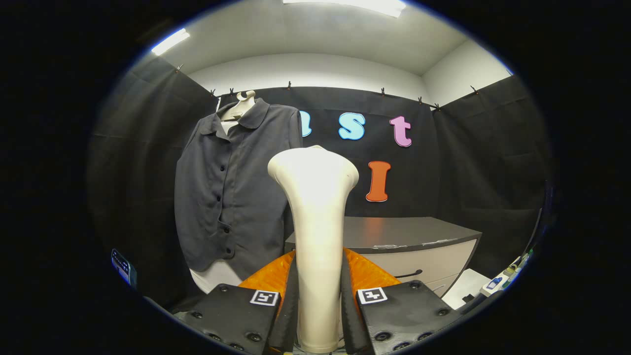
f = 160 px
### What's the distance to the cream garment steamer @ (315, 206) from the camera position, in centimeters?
The cream garment steamer @ (315, 206) sits about 12.5 cm away.

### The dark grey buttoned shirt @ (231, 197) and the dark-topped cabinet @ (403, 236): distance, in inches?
Approximately 19.4 in.

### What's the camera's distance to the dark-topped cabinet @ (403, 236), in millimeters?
392 mm.

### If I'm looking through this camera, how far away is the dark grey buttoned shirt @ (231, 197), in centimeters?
Roughly 38.8 cm from the viewpoint.

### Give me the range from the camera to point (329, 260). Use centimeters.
It's roughly 10.5 cm from the lens.

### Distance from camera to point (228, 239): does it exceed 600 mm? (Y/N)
N

